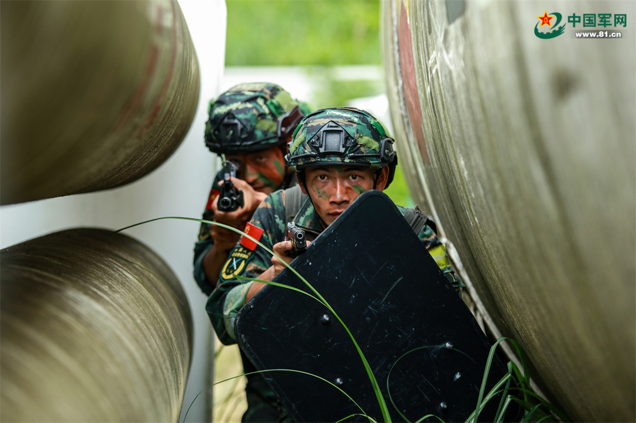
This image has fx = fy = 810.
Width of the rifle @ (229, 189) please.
0.06 meters

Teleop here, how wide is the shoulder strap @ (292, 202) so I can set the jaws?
0.04 meters

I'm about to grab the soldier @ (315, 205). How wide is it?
0.47 meters

